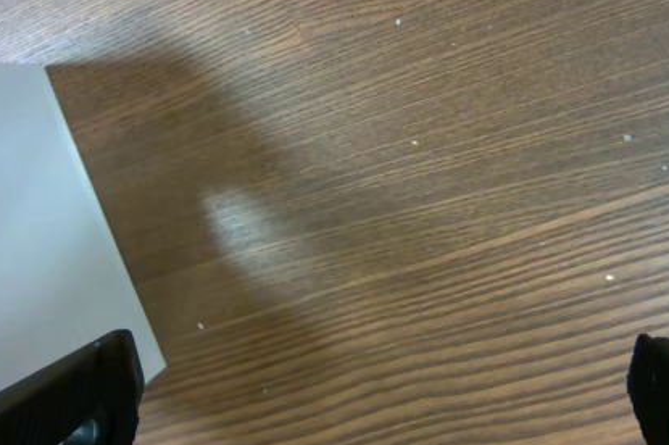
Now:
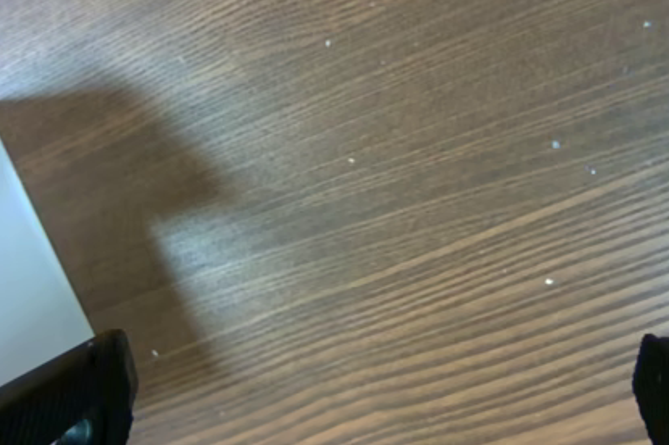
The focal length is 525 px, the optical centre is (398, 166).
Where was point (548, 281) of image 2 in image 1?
[609, 277]
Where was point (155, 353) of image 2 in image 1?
[201, 326]
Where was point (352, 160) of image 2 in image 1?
[415, 142]
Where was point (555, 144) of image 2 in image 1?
[627, 137]
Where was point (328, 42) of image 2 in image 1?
[398, 21]
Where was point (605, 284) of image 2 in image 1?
[668, 283]
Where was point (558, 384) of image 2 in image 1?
[612, 382]
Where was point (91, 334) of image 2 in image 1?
[137, 303]
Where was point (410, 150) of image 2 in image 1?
[476, 136]
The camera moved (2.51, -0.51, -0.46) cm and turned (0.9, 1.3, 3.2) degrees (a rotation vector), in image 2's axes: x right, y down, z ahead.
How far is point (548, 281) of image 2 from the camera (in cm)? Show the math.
Same point in image 1: (609, 277)
Lens distortion: small
With the camera's turn undone = (609, 277) rotated by (-0.9, -1.3, -3.2) degrees = (602, 273)
Parallax in x = 602 - 548 = 54 px
Pixels from centre = 602 - 398 = 204 px
Depth = (focal length * move right - pixels from centre * move ahead) / parallax = (525 * 2.51 - 204 * (-0.46)) / 54 = (1317.75 - (-93.84)) / 54 = 1411.59 / 54 = 26.1 cm
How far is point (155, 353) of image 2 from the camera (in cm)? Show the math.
Same point in image 1: (201, 326)
Lens distortion: small
With the camera's turn undone = (201, 326) rotated by (-0.9, -1.3, -3.2) degrees = (196, 348)
Parallax in x = 196 - 155 = 41 px
Pixels from centre = 196 - 398 = -202 px
Depth = (focal length * move right - pixels from centre * move ahead) / parallax = (525 * 2.51 - (-202) * (-0.46)) / 41 = (1317.75 - 92.92) / 41 = 1224.83 / 41 = 29.9 cm
